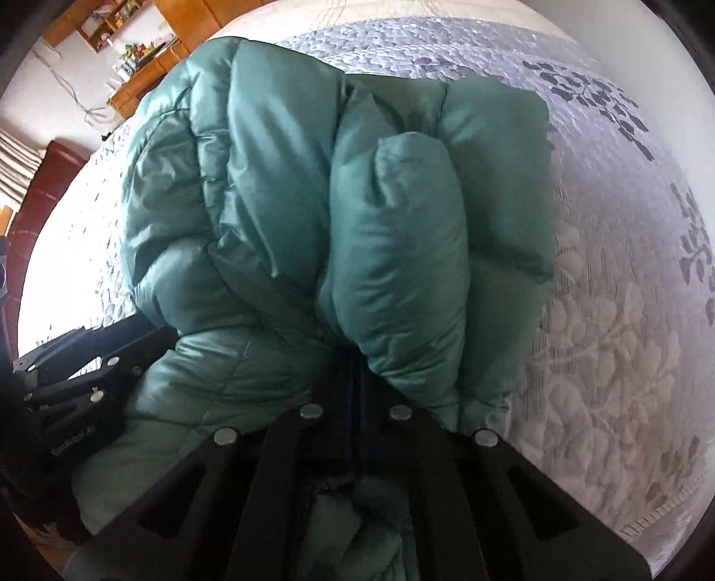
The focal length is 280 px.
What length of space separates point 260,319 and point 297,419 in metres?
0.052

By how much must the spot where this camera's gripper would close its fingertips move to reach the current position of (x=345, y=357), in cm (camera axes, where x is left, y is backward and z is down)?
(0.6, 2.7, -1.3)

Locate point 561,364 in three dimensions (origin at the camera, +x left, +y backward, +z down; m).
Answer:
(-0.106, -0.109, 0.036)

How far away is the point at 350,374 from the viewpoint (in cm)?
9.3

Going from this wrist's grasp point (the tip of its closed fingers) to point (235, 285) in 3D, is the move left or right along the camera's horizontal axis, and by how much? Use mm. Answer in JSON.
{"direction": "left", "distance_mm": 50}

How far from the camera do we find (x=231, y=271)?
0.331 ft

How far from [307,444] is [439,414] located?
0.050 meters

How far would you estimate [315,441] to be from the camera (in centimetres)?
6.7

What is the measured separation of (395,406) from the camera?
0.254ft

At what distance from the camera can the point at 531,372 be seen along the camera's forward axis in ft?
0.368

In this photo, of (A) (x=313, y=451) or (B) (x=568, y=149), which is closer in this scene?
(A) (x=313, y=451)

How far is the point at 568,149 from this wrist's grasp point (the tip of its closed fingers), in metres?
0.213

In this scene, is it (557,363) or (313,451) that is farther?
(557,363)

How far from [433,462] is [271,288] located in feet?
0.271

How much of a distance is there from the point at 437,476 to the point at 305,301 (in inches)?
3.09

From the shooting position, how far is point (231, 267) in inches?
3.97

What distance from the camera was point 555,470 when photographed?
0.093m

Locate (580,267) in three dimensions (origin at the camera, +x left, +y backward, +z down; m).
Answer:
(-0.128, -0.118, -0.015)

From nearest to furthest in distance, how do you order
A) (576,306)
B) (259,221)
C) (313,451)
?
(313,451) → (259,221) → (576,306)

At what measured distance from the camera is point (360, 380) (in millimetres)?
91

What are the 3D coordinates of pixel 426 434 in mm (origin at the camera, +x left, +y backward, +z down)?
(-19, -65, 38)

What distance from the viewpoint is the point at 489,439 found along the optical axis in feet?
0.205

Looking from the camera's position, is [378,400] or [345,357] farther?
[345,357]

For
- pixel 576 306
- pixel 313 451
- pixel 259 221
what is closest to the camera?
pixel 313 451

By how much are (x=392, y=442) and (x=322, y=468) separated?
21 mm
